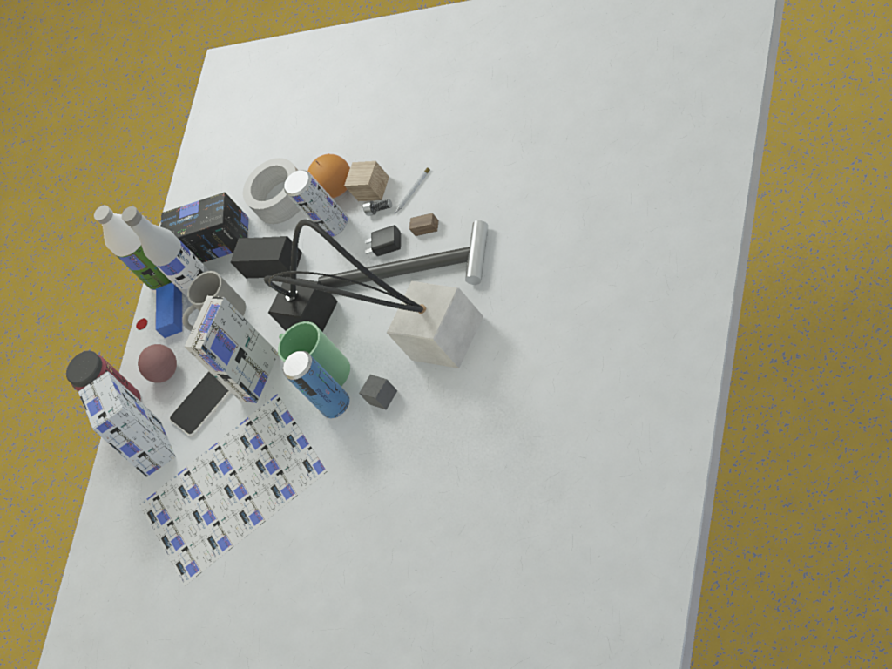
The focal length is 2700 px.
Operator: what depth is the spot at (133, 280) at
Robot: 20.0 feet
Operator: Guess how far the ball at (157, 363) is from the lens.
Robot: 15.0 feet
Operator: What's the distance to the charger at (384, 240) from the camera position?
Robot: 14.9 feet
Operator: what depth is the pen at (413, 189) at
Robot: 15.1 feet
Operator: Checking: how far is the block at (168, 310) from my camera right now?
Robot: 15.4 feet
